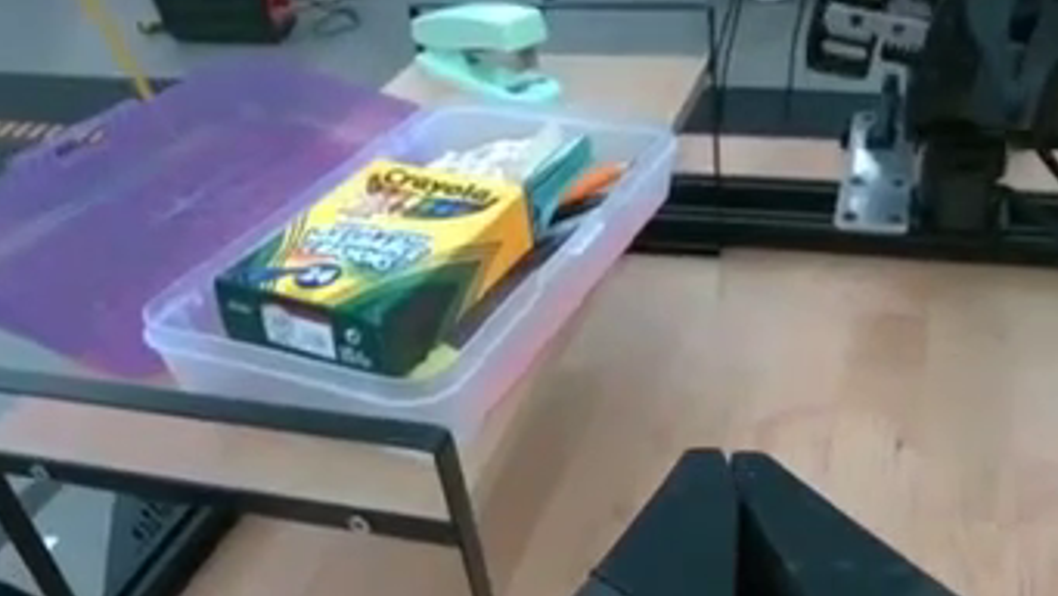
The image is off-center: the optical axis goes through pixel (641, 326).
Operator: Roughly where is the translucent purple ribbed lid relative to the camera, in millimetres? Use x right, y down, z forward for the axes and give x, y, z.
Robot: (-255, -31, 431)
